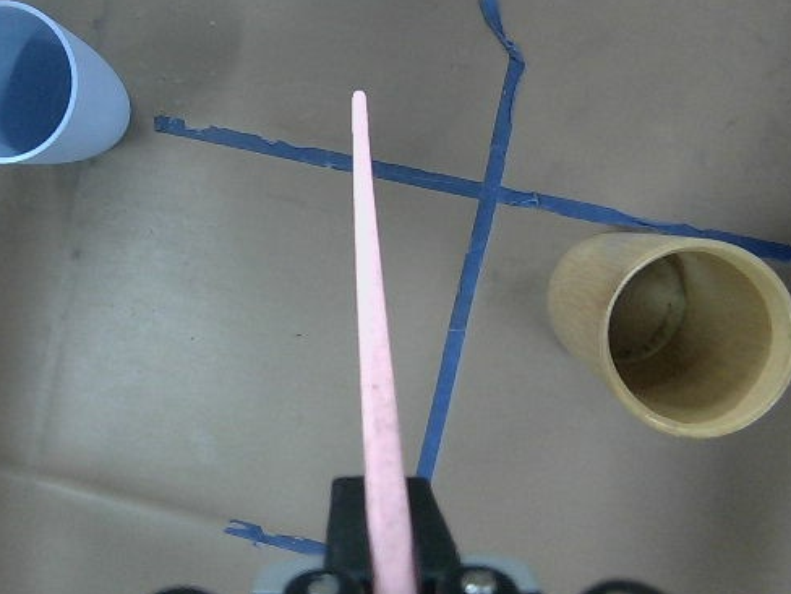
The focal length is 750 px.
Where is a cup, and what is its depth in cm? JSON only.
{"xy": [683, 322], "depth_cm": 41.9}
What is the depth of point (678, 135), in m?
0.430
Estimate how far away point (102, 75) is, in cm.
40.4
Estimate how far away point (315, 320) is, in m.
0.461
